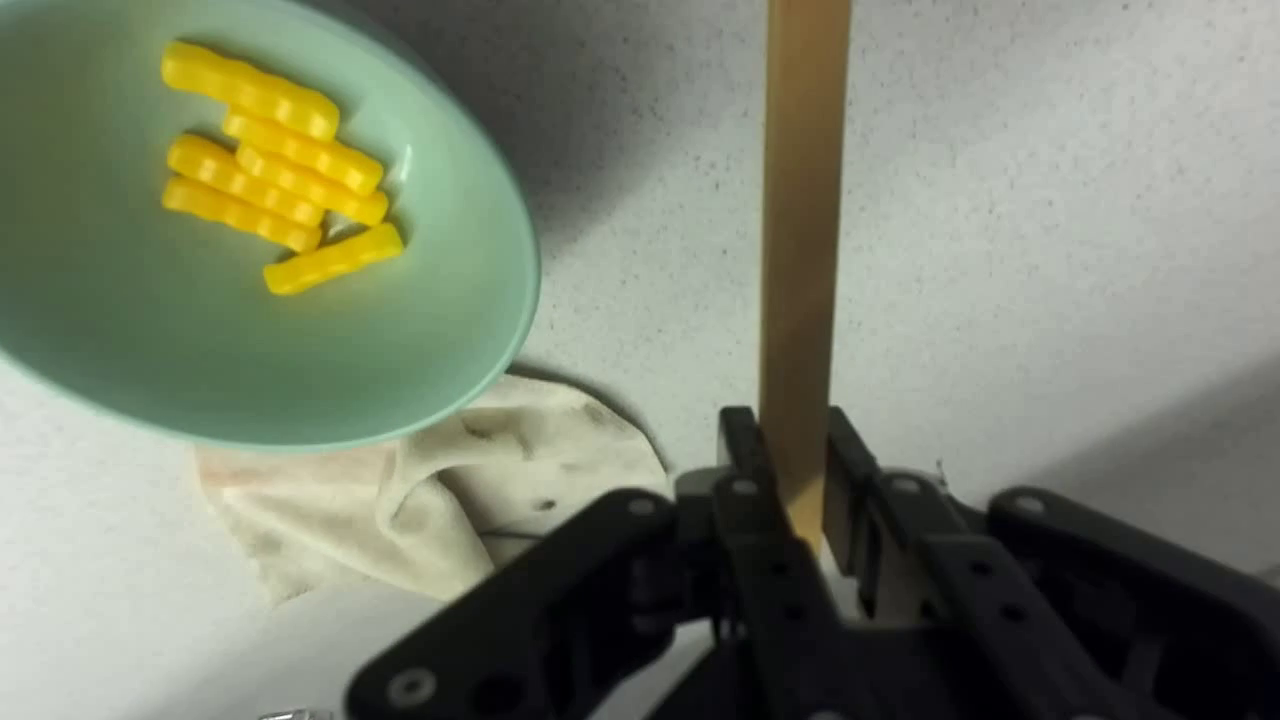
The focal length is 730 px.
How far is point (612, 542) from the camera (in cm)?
11.1
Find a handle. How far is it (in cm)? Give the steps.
Location: (805, 251)
Endpoints: (760, 276), (836, 278)
Size in the image = √((836 - 760)² + (278 - 276)²) = 76 px
True size ≈ 1.5 cm
Distance from the camera = focal length · true size / size in the image = 730 · 1.5 / 76 = 14.4 cm
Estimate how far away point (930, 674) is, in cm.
8.7
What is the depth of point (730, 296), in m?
0.380
